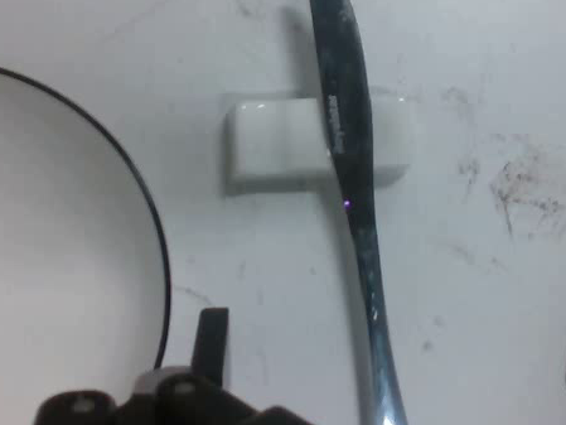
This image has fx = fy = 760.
the knife at pixel <348, 144> depth estimate: 29.6 cm.
depth order point <86, 406> vs point <5, 237> - farther: Point <5, 237>.
distance from camera to point <313, 81>: 31.8 cm.
point <498, 251> camera range: 31.6 cm.
point <56, 249> depth value: 30.0 cm.
distance from camera to point <24, 238>: 29.9 cm.
camera-to-point <264, 206> distance: 31.0 cm.
